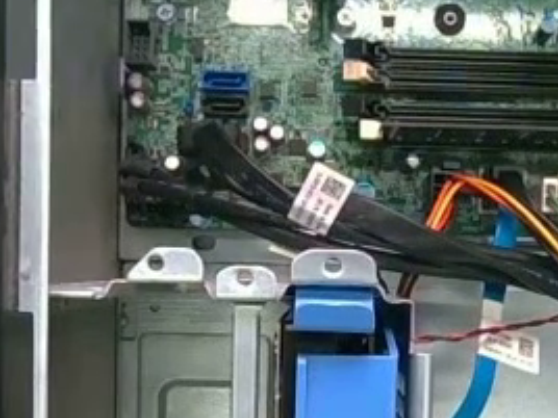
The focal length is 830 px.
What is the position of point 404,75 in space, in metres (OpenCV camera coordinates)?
(0.046, -0.048, 0.306)

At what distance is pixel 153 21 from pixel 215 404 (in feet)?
0.478

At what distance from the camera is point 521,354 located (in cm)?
26.3

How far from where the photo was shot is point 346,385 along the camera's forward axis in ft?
0.550

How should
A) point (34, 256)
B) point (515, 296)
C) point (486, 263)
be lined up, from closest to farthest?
point (34, 256) → point (486, 263) → point (515, 296)

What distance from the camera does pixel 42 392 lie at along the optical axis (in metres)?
0.161

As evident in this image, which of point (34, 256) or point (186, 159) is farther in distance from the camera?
point (186, 159)

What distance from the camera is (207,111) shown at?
0.310m

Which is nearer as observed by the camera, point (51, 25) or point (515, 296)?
point (51, 25)

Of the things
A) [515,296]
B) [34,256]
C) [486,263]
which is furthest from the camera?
[515,296]

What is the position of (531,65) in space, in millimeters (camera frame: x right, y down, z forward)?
(93, -52, 305)

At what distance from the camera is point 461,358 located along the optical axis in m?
0.323

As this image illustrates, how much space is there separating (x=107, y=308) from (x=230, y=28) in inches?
4.50

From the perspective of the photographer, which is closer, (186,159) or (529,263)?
(529,263)

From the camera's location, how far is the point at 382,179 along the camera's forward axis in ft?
1.021

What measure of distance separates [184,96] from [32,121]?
0.509ft

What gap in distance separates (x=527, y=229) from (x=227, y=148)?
0.326 feet

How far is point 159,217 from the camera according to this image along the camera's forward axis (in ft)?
1.023

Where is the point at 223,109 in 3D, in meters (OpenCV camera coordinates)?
(-0.020, -0.036, 0.310)

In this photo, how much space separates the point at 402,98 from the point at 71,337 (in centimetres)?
14.5

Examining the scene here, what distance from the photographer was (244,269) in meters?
0.170

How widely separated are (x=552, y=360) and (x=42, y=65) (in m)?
0.237

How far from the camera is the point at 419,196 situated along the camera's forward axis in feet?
1.015
